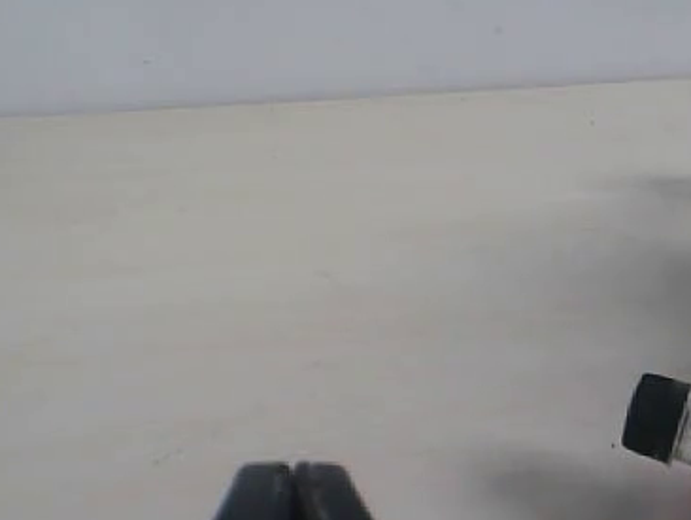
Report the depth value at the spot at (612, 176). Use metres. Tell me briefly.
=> In this image, the depth of the spot at (612, 176) is roughly 0.584 metres.
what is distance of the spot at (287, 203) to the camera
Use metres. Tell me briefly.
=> Relative to the camera, the spot at (287, 203) sits at a depth of 0.551 metres.
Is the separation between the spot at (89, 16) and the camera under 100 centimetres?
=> Yes.
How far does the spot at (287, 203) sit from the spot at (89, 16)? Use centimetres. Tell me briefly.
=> The straight-line distance between the spot at (89, 16) and the spot at (287, 203) is 20.3 centimetres.
